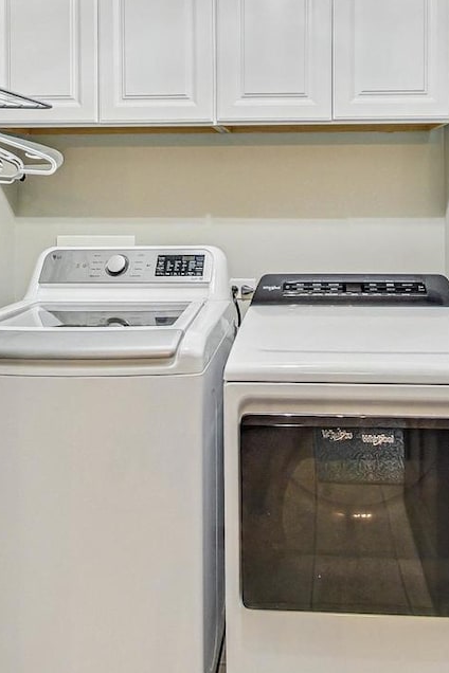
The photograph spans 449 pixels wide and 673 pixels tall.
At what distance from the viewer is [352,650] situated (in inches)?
69.6

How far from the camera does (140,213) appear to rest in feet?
8.96

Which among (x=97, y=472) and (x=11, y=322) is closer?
(x=97, y=472)

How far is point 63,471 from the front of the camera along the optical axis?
177 centimetres

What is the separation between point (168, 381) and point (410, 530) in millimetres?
620

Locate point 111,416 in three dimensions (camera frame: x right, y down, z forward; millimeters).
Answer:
(-251, 177, 1754)

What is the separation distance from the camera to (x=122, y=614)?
1796mm

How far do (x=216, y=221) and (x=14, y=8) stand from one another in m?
0.93

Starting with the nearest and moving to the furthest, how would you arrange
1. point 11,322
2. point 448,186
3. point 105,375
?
point 105,375 → point 11,322 → point 448,186

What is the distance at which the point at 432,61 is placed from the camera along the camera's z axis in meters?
2.28

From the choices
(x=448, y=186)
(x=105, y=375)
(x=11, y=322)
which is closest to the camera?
(x=105, y=375)

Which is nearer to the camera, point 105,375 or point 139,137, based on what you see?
point 105,375

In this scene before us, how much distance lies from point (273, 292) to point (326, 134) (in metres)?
0.62

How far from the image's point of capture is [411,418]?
1.71 m

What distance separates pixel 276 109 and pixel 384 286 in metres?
0.64

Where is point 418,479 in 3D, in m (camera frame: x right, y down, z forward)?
(0.42, 0.31, 1.72)

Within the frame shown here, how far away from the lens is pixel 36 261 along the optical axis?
2720 millimetres

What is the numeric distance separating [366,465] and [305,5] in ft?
4.58

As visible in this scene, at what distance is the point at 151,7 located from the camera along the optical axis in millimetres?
2329

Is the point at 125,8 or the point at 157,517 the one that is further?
the point at 125,8

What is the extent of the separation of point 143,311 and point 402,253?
0.94 m

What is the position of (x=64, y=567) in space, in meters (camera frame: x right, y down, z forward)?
(-0.36, 0.52, 1.79)

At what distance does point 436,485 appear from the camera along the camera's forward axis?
5.62 ft
